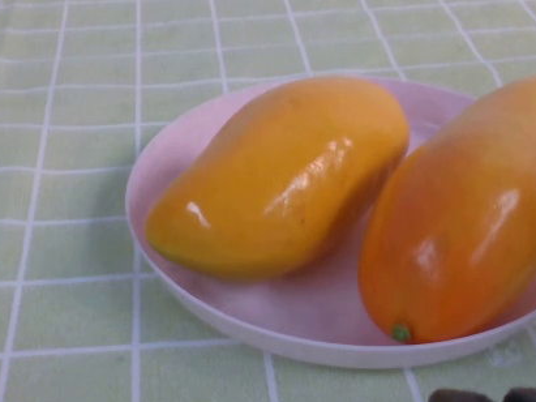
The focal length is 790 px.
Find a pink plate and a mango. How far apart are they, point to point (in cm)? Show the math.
Pink plate: at (308, 317), depth ≈ 28.9 cm
Mango: at (299, 163), depth ≈ 27.8 cm
Offset across the image ≈ 5.5 cm
Depth offset = 28.9 - 27.8 = 1.1 cm
Total distance = √(offset across the image² + depth offset²) = √(5.5² + 1.1²) = 5.6 cm
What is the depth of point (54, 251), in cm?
32.8
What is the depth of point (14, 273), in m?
0.319
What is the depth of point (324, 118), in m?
0.289
